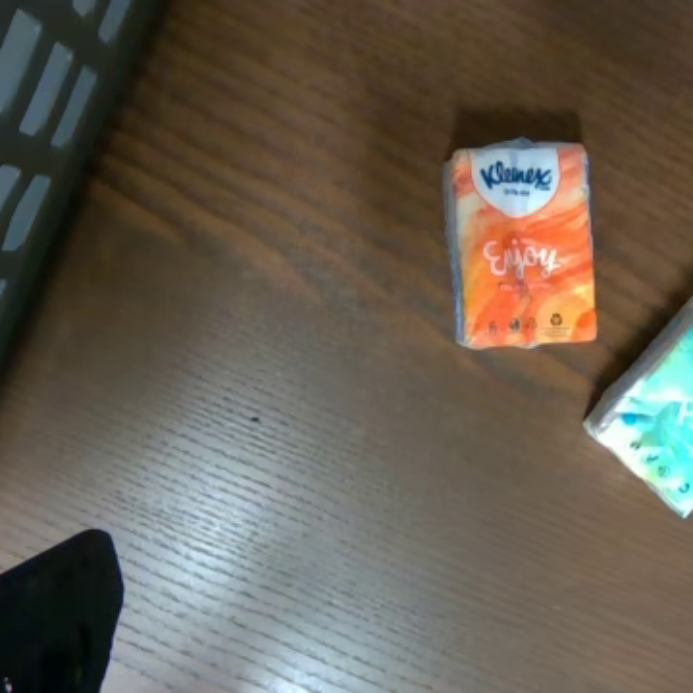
Looking at the picture, what's the actual width of the orange Kleenex pack near column 518, row 181? No need to be exact.
53 millimeters
How long is the orange Kleenex pack near column 518, row 181, measured along its longest visible side? No need to be exact.
75 millimeters
